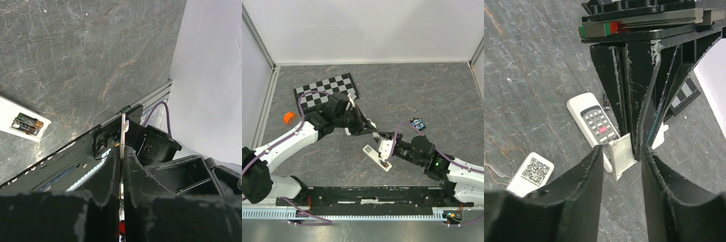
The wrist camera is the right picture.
> Compute the depth of the thin white cover plate @ column 620, row 154 in camera coordinates. (in m) Return JSON.
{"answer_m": 0.154}
> Which way is the thin white cover plate @ column 620, row 154 from the fingertips, left or right, and how far in m? Return JSON. Positive means right.
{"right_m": -0.001}
